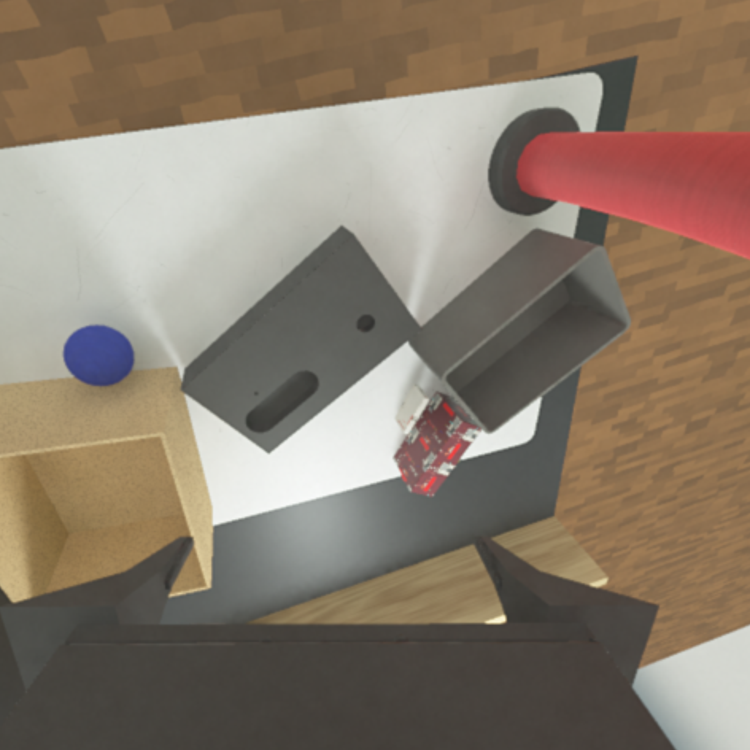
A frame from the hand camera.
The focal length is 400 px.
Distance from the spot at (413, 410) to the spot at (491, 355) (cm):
12
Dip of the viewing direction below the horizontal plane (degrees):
56
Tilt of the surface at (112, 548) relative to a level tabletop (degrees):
90
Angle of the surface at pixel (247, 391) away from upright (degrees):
89
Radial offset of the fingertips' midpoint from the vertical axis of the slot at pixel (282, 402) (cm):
10
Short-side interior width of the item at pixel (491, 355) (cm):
11
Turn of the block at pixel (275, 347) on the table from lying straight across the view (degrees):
36
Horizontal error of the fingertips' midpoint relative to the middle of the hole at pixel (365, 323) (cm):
9
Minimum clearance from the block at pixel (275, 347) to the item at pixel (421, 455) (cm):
12
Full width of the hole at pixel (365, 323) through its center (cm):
2
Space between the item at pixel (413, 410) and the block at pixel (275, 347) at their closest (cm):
9
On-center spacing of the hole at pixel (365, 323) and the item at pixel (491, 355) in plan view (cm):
18
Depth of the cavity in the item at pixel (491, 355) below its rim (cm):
9
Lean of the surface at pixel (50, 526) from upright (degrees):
0
